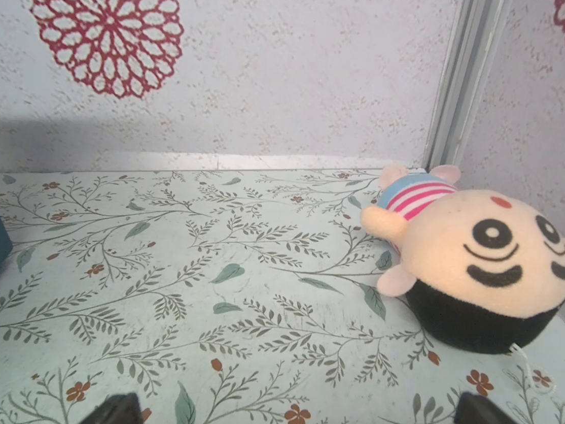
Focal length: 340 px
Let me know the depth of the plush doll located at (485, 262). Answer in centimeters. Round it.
Roughly 21 centimeters
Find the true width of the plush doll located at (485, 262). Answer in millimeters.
Roughly 107 millimeters
